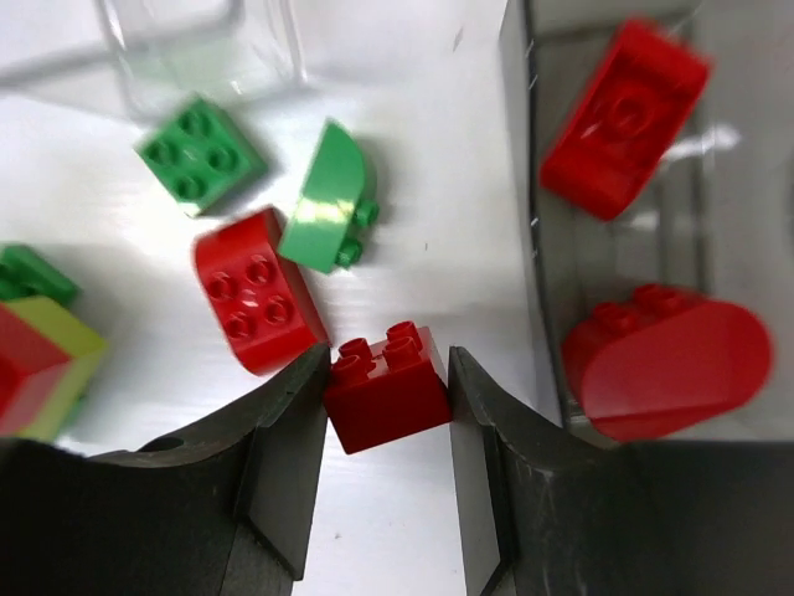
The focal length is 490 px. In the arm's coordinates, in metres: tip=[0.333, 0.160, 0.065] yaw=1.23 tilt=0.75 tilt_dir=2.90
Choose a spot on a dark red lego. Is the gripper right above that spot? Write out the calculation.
Dark red lego: pixel (387, 385)
Spot straight below the gripper: (388, 357)
Gap right in the picture ≈ 0.003 m
Gap up in the picture ≈ -0.002 m
Picture right, in the arm's axes = (cos(yaw), sin(yaw)) = (cos(1.23), sin(1.23)) = (0.334, 0.942)
Picture up, in the arm's axes = (-sin(yaw), cos(yaw)) = (-0.942, 0.334)
Move = gap right × picture right + gap up × picture up = 0.003 × (0.334, 0.942) + (-0.002) × (-0.942, 0.334) = (0.003, 0.002) m
New position = tip + move = (0.333, 0.160) + (0.003, 0.002) = (0.336, 0.162) m
Length of the move = √(0.003² + 0.002²) = 0.004 m
Lined up (within 0.02 m)? 0.004 < 0.02, so yes
